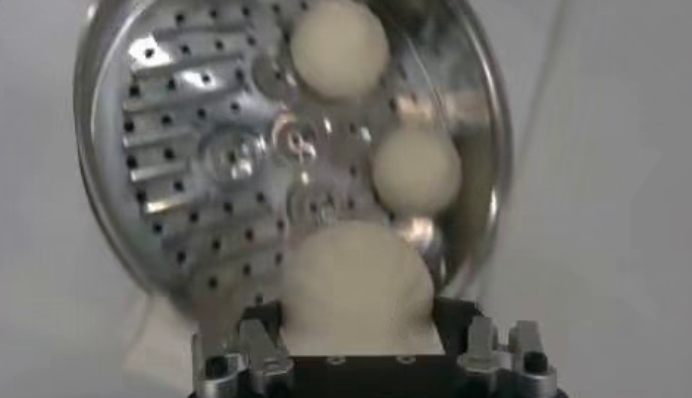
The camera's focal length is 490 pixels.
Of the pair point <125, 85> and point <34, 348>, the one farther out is point <34, 348>.
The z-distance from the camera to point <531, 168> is 65.7 cm.
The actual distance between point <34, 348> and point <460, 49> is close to 43.1 cm.
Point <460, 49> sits 38.6 cm from the camera.
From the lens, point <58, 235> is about 41.8 cm away.
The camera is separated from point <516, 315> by 56.8 cm.
